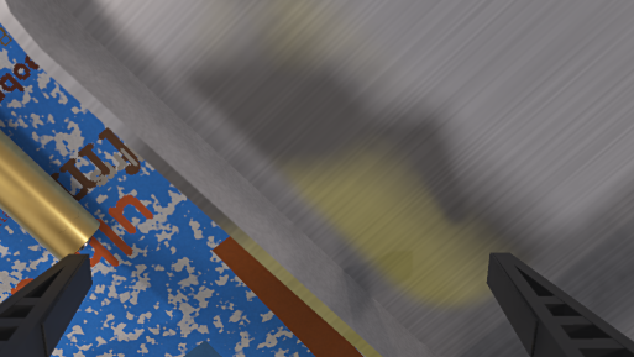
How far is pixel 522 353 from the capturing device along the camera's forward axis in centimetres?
19.7

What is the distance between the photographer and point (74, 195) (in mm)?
171

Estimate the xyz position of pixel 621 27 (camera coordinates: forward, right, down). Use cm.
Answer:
(16.4, 7.8, -3.9)

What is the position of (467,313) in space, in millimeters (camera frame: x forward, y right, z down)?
(191, 45, 40)

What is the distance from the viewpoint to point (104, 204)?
172mm

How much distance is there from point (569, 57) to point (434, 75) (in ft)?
0.116

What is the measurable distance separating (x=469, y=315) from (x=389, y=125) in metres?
0.065

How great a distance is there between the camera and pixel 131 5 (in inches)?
5.98

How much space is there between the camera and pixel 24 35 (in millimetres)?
121

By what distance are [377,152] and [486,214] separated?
0.121ft

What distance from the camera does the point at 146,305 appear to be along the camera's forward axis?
184 mm

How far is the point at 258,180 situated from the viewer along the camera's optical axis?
0.559 ft

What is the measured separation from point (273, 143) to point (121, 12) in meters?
0.050

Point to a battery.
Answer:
(4, 173)

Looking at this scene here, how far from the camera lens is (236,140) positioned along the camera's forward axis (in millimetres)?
166
